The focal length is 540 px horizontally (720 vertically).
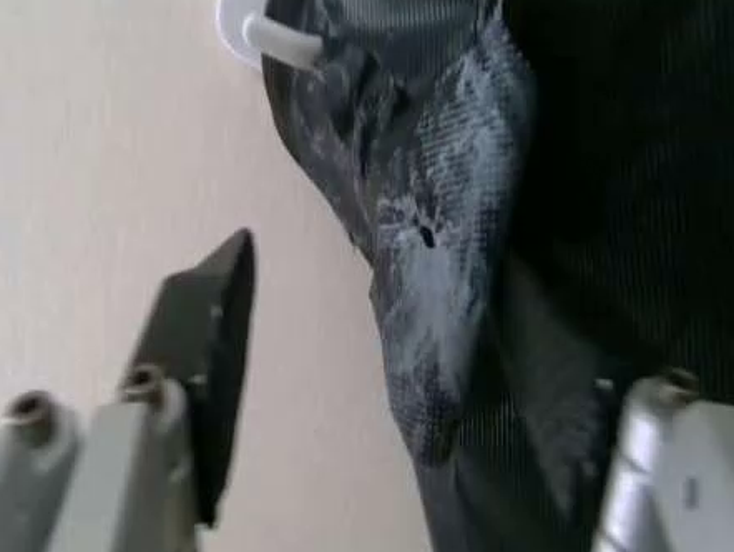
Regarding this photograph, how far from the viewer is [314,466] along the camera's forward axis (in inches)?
10.47

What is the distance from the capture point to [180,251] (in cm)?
24.6

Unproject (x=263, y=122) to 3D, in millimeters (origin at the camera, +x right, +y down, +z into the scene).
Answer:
(-39, -43, 199)

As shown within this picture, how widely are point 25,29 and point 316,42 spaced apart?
0.17 metres

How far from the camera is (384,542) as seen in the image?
0.881 ft

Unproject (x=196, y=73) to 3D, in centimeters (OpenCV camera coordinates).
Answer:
(-6.6, -5.9, 20.1)

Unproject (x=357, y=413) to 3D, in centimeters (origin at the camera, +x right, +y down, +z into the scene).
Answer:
(-0.5, 4.5, 24.0)

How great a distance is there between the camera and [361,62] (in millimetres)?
129

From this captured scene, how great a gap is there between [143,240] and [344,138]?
15.8 cm

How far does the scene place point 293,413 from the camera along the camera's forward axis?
256 mm

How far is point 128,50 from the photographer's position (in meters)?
0.21

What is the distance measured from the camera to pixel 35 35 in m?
0.22

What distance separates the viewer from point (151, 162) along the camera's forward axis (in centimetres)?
22.8

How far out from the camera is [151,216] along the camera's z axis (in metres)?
0.24
